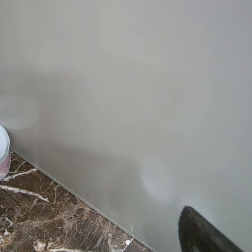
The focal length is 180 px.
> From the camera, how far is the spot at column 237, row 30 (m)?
The depth is 0.098 m.
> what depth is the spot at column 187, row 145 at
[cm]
It's about 15.5 cm away.
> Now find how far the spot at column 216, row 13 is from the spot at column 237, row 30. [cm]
Around 1.3 cm, point to point.
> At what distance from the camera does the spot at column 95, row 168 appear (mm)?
224 mm from the camera.
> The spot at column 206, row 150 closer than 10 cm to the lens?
no
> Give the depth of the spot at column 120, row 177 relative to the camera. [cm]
The camera is 21.7 cm from the spot at column 120, row 177.
